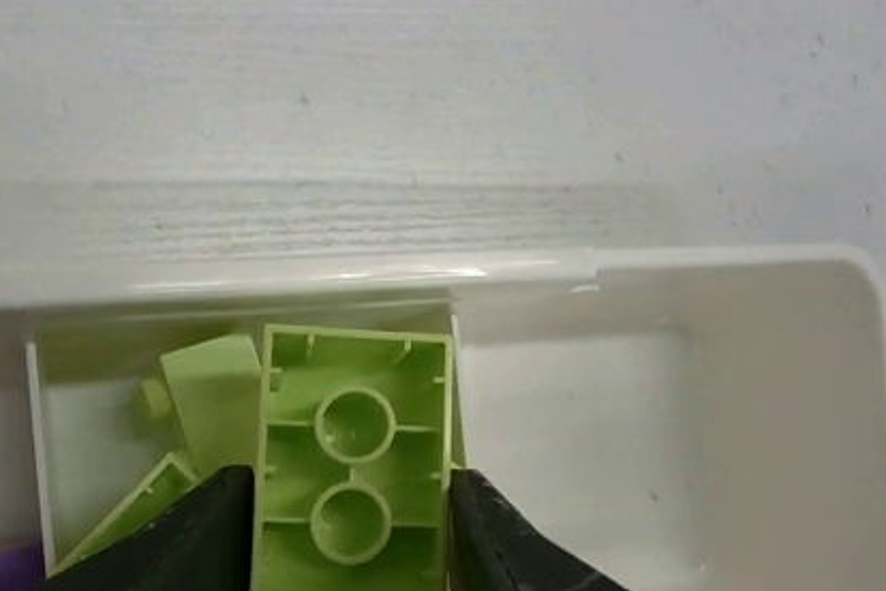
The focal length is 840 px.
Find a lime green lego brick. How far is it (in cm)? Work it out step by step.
Position in the image: (354, 457)
Edge pixels: (258, 472), (446, 479)
Size in the image = sqrt((446 - 258)^2 + (479 - 472)^2) = 188 px
Actual size ≈ 3.1 cm
Depth = focal length * actual size / size in the image = 840 * 3.1 / 188 = 13.9 cm
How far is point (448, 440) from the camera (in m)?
0.140
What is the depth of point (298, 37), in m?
0.217
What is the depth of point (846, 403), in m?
0.210
